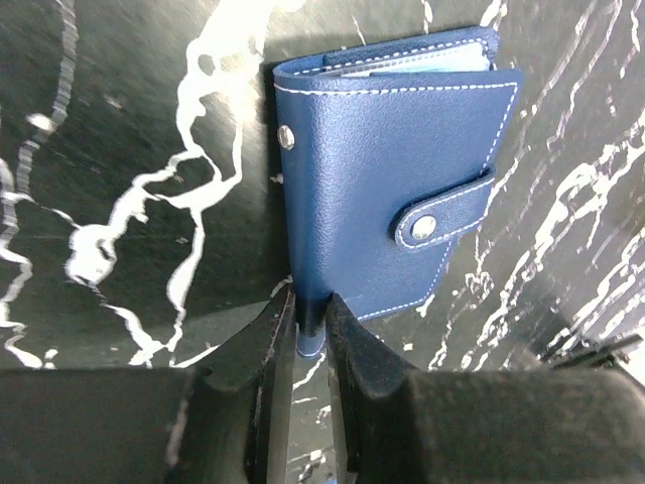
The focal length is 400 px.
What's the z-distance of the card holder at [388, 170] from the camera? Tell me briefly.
Around 11.5 centimetres.

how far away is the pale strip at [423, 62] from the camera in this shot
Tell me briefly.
Its depth is about 10.6 centimetres.

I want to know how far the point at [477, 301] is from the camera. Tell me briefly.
23.5 centimetres.

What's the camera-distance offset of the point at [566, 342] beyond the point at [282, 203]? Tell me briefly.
Something like 25.3 centimetres.

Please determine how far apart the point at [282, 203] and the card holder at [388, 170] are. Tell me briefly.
It's about 3.5 centimetres.

